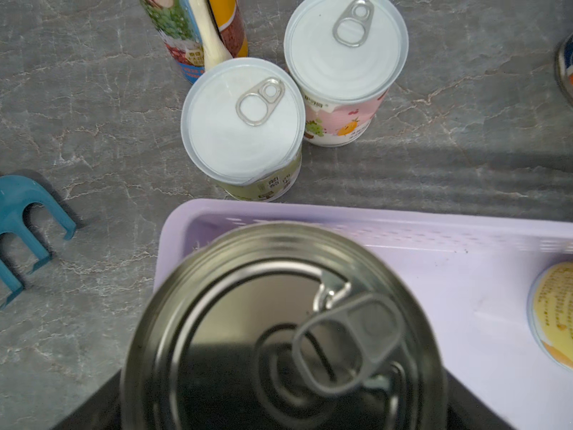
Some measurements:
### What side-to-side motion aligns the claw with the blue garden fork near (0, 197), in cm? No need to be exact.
left by 23cm

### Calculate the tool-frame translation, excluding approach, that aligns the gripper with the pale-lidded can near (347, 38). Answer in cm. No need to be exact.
right by 4cm and up by 11cm

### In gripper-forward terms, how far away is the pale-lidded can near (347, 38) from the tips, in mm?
117mm

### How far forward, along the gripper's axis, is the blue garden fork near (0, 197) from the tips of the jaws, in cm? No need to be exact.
12cm

